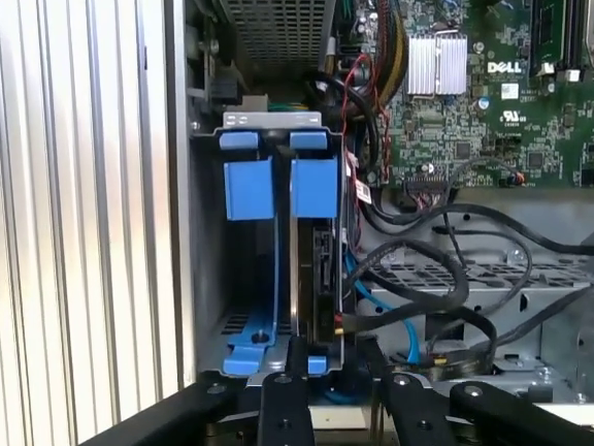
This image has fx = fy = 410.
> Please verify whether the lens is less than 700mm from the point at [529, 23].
yes
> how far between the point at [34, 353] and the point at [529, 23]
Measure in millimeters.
492mm
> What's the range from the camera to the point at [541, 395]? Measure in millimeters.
184mm
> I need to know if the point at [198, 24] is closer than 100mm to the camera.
no
